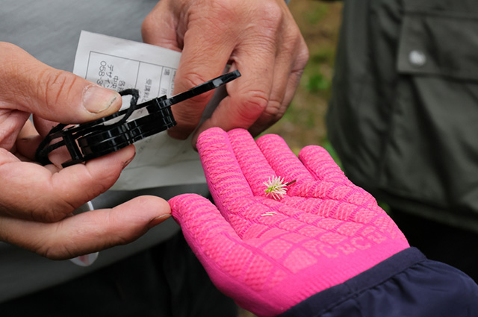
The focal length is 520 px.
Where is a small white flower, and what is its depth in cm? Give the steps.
Location: (276, 187)
Endpoints: (266, 188), (294, 181)
Apparent size = √((294 - 266)² + (188 - 181)²) = 29 px
True size ≈ 1.5 cm
Distance = focal length × true size / apparent size = 520 × 1.5 / 29 = 26.9 cm
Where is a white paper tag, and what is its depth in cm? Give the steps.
Location: (151, 86)
Endpoints: (110, 36), (175, 184)
Apparent size = √((175 - 110)² + (184 - 36)²) = 162 px
True size ≈ 9.0 cm
Distance = focal length × true size / apparent size = 520 × 9.0 / 162 = 28.9 cm
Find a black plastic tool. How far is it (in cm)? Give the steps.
Location: (120, 125)
Endpoints: (35, 158), (240, 76)
Apparent size = √((240 - 35)² + (158 - 76)²) = 221 px
True size ≈ 10.1 cm
Distance = focal length × true size / apparent size = 520 × 10.1 / 221 = 23.8 cm
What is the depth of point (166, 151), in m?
0.311
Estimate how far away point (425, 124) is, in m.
0.383
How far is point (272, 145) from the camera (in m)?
0.293
